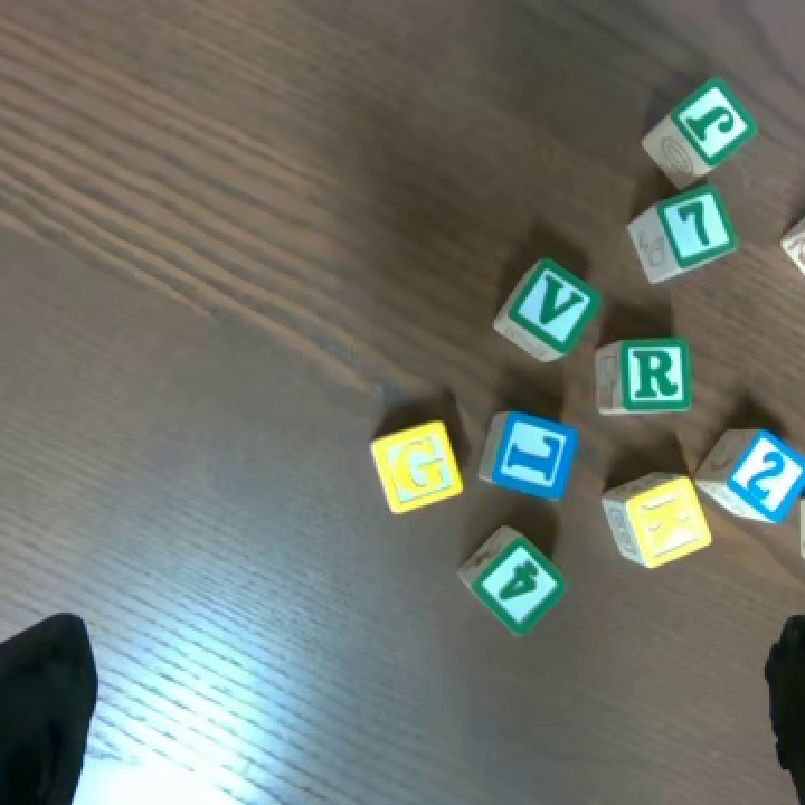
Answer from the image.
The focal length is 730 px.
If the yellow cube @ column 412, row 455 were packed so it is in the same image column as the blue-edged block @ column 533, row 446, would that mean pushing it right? yes
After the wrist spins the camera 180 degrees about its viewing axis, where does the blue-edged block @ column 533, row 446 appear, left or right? left
